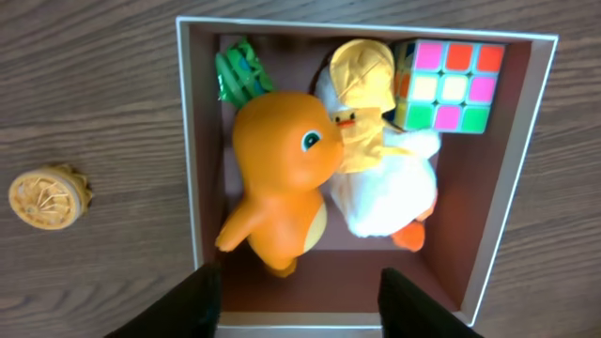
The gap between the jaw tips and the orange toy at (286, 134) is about 3.2 inches.
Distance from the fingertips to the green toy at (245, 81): 5.3 inches.
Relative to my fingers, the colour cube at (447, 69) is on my right.
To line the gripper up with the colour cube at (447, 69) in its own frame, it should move 3.6 inches right and 1.8 inches up.
